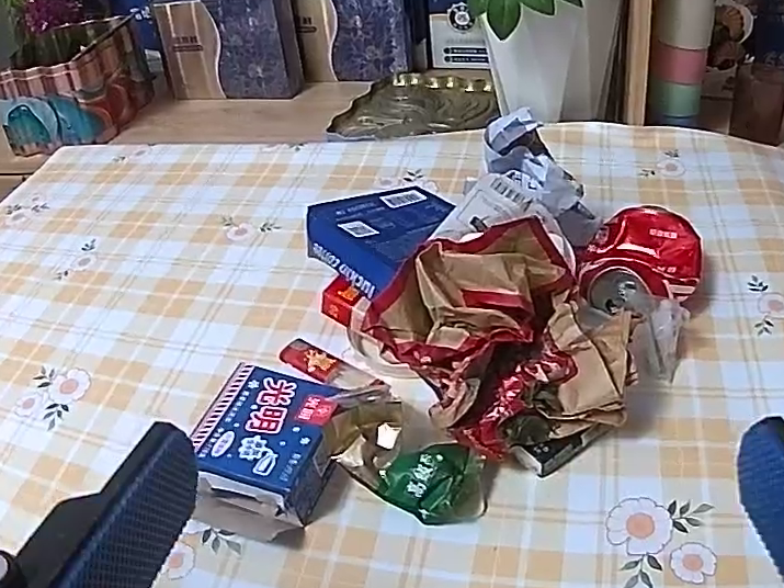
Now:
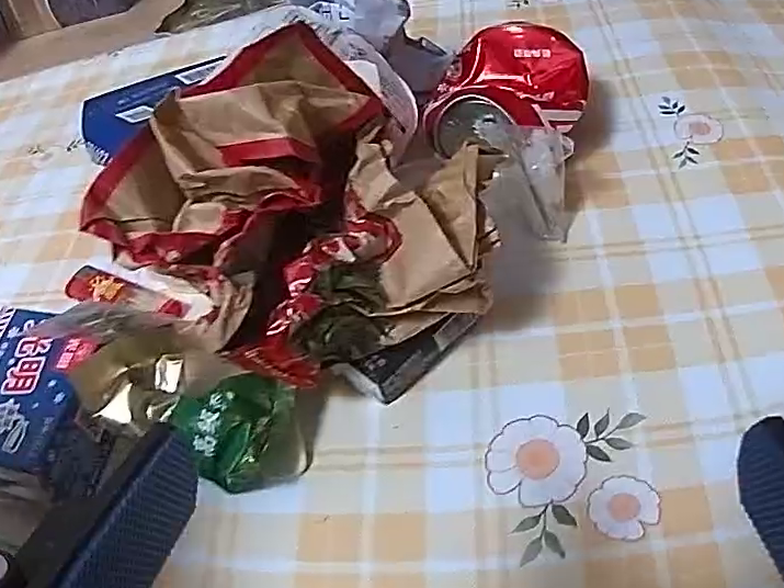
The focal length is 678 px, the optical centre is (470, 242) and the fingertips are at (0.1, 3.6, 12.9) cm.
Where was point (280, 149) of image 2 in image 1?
[512, 302]
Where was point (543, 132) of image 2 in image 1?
[668, 302]
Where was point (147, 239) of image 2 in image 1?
[409, 345]
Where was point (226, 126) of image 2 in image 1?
[474, 278]
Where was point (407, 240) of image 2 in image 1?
[581, 372]
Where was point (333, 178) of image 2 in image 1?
[538, 323]
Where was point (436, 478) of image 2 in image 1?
[573, 530]
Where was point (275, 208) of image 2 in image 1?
[500, 339]
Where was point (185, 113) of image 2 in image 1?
[444, 263]
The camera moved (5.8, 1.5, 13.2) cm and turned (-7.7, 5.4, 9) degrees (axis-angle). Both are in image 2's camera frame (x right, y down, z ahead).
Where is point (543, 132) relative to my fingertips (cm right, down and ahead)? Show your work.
In image 1: (668, 302)
Lens distortion: too large to triangulate
Estimated depth ~ 32.9 cm
Right of the camera = (x - centre x) * depth / focal length = (543 - 470) * 32.9 / 678 = 3.5 cm
Down from the camera = (y - centre y) * depth / focal length = (132 - 242) * 32.9 / 678 = -5.3 cm
From the fingertips = (right, down, depth) - fingertips = (3.5, -5.3, 32.9) - (0.1, 3.6, 12.9) = (3.4, -8.9, 20.0) cm
Between the fingers? no
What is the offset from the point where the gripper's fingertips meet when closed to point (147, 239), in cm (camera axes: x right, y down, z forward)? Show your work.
In image 1: (409, 345)
Lens distortion: too large to triangulate
Estimated depth ~ 22.9 cm
Right of the camera ~ -11.9 cm
Down from the camera ~ -0.1 cm
From the fingertips = (right, down, depth) - fingertips = (-11.9, -0.1, 22.9) - (0.1, 3.6, 12.9) = (-12.0, -3.7, 10.0) cm
Between the fingers? no
